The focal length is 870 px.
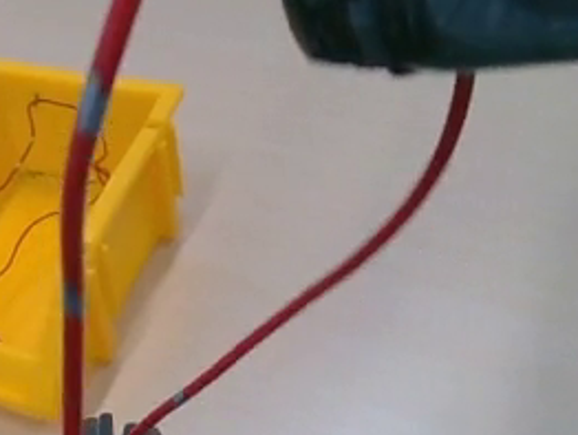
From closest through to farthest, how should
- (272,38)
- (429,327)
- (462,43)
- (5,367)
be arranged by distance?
(462,43), (5,367), (429,327), (272,38)

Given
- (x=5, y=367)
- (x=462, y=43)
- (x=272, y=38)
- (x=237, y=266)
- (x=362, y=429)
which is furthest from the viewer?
(x=272, y=38)

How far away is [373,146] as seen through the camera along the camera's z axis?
537 mm

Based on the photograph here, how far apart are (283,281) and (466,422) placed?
119 millimetres

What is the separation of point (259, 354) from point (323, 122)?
0.186 metres

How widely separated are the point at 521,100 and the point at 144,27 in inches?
10.35

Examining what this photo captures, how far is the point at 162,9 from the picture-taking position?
0.656 metres

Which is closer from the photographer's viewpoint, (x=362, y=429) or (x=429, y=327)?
(x=362, y=429)

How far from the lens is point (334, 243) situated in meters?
0.477

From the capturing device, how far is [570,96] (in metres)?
0.572

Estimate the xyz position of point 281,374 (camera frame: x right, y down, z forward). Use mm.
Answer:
(-4, 75, 412)

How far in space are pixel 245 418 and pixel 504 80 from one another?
30.1 centimetres

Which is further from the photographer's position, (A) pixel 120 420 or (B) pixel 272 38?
(B) pixel 272 38

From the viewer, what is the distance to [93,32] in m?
0.635

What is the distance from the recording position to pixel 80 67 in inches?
23.74

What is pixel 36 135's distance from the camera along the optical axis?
0.488 metres

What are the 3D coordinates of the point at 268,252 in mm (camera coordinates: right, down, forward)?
(-12, 20, 472)

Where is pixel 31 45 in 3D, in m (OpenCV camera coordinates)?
(-0.186, -0.124, 0.626)

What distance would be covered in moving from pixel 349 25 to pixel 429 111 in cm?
51.3

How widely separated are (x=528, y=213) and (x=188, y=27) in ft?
0.918

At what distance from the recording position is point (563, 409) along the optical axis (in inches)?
15.78

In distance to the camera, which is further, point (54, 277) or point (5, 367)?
point (54, 277)

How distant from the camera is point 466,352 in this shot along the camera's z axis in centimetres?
42.4
